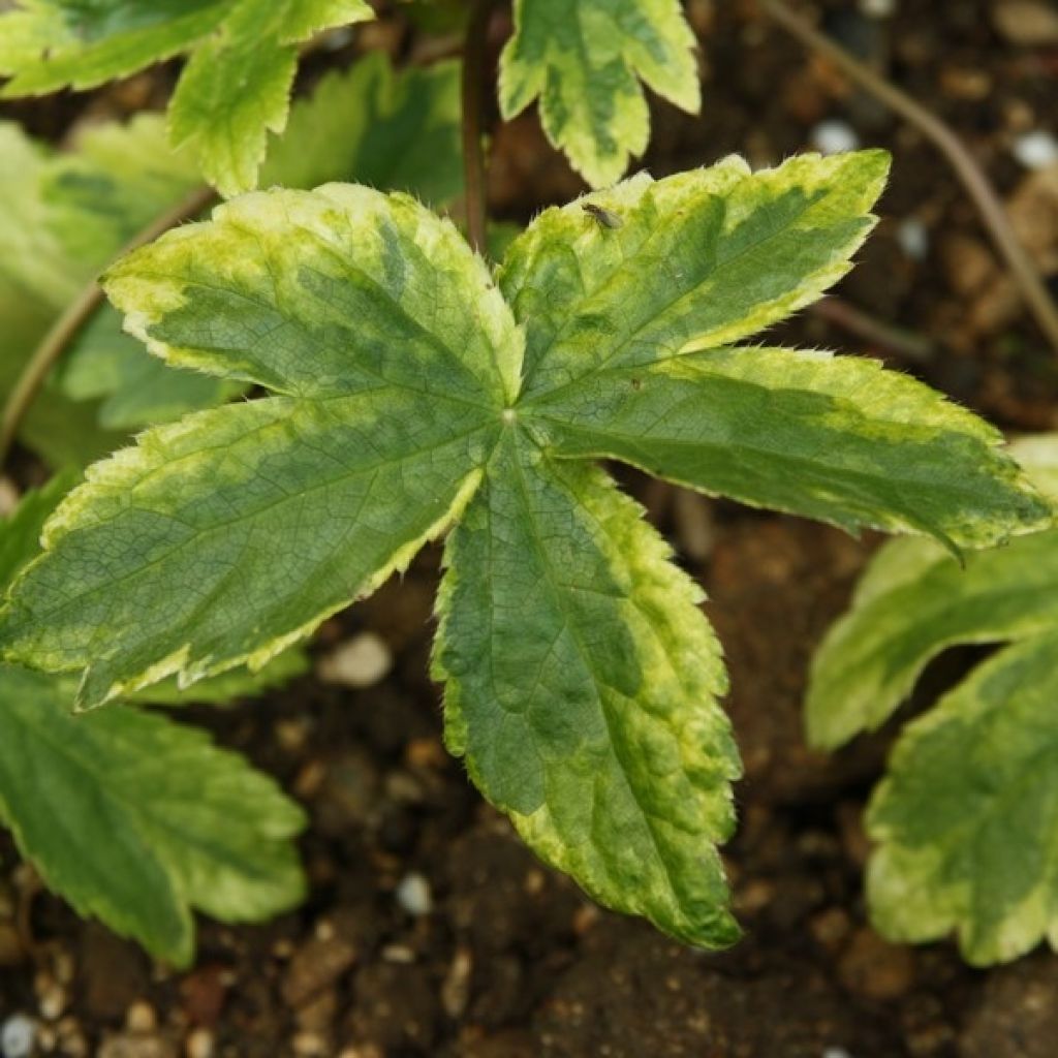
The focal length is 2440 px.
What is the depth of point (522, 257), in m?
0.269
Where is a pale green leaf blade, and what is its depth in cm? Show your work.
Location: (591, 690)
Endpoints: (498, 448), (685, 939)
Apparent size = √((685 − 498)² + (939 − 448)²) = 525 px
Physical size ≈ 5.6 cm
Depth = focal length × physical size ÷ apparent size = 2440 × 5.6 ÷ 525 = 26.0 cm
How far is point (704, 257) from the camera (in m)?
0.266
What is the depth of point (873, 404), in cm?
26.1
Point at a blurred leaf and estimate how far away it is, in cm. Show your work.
Location: (376, 132)
Endpoints: (270, 149), (458, 120)
Apparent size = √((458 − 270)² + (149 − 120)²) = 190 px
Physical size ≈ 2.6 cm
Depth = focal length × physical size ÷ apparent size = 2440 × 2.6 ÷ 190 = 33.4 cm
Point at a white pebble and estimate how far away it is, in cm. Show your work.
Location: (358, 661)
Endpoints: (318, 674), (390, 651)
Apparent size = √((390 − 318)² + (674 − 651)²) = 76 px
Physical size ≈ 1.0 cm
Depth = focal length × physical size ÷ apparent size = 2440 × 1.0 ÷ 76 = 32.1 cm
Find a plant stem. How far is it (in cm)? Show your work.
Location: (873, 329)
Endpoints: (814, 304), (932, 355)
Apparent size = √((932 − 814)² + (355 − 304)²) = 129 px
Physical size ≈ 1.9 cm
Depth = focal length × physical size ÷ apparent size = 2440 × 1.9 ÷ 129 = 35.9 cm
